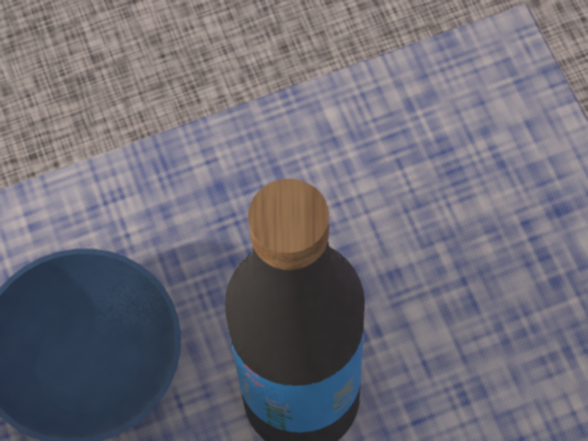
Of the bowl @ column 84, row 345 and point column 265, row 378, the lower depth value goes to point column 265, row 378.
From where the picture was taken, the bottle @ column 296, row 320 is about 59.4 centimeters away.
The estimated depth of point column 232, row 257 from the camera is 78.8 centimeters.
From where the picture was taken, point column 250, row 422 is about 74.6 centimeters away.
